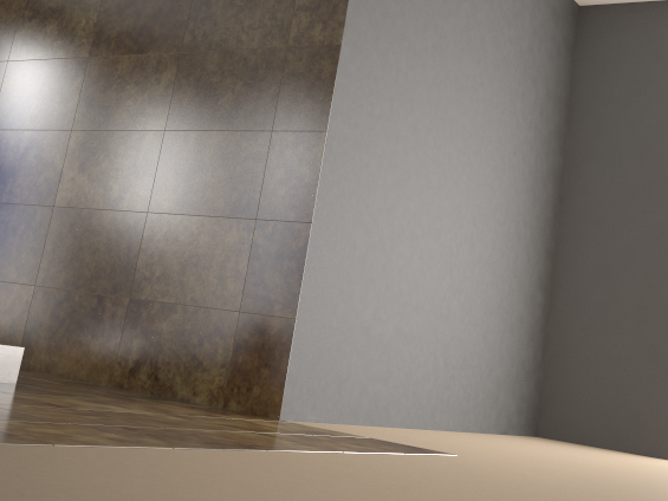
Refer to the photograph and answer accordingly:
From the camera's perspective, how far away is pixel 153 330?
4237 millimetres

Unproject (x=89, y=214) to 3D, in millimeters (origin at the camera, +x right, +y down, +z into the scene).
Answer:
(-1070, -167, 4572)

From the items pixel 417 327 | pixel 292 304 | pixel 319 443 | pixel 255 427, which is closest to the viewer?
pixel 319 443

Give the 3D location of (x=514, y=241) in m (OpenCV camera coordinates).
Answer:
(0.95, -0.05, 5.37)

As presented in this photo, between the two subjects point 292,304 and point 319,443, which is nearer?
point 319,443

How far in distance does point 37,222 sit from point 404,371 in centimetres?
179

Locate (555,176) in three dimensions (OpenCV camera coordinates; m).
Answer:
(1.26, -0.42, 5.77)

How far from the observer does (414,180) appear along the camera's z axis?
4.49m

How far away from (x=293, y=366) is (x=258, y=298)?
30 cm

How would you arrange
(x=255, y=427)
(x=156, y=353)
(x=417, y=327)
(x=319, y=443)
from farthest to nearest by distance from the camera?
(x=417, y=327) > (x=156, y=353) > (x=255, y=427) > (x=319, y=443)

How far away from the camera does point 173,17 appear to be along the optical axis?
14.8 ft

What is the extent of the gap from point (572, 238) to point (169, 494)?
175 inches

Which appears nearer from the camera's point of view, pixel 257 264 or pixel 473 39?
pixel 257 264

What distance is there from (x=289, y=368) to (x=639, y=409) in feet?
7.83

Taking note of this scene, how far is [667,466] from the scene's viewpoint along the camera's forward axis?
4.73 m

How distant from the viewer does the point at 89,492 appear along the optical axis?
156 cm

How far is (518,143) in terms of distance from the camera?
210 inches

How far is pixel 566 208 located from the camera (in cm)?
581

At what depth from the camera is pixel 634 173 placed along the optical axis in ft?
18.5

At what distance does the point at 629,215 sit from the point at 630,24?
44.6 inches

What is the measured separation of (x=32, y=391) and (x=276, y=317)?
0.92 metres

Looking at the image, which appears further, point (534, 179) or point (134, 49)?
point (534, 179)

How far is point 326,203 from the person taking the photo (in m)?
3.96
